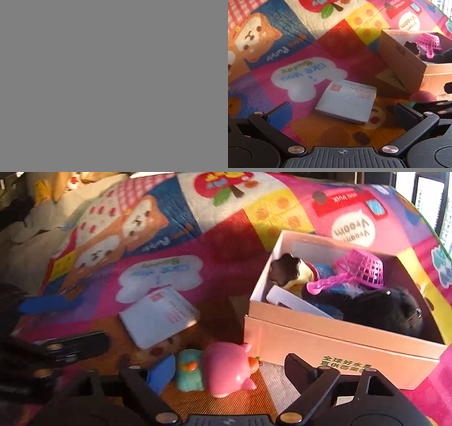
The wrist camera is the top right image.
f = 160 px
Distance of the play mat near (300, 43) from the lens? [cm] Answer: It's 41.4 cm away.
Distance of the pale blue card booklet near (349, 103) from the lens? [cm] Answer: It's 23.4 cm away.
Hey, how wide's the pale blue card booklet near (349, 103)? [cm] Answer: Around 8.0 cm, I'd say.
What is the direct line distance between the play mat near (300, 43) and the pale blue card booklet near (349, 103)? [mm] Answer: Estimated: 246 mm.
